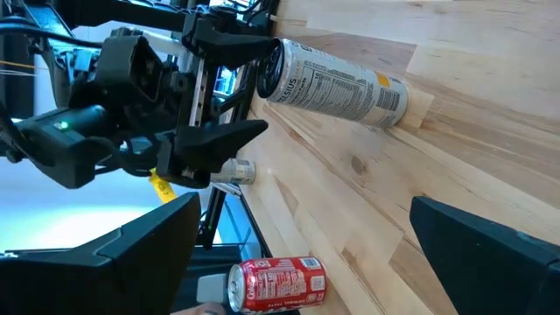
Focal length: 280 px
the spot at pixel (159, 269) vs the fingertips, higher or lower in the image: Lower.
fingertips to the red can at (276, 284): 10.9 in.
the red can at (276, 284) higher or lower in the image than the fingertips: Lower.
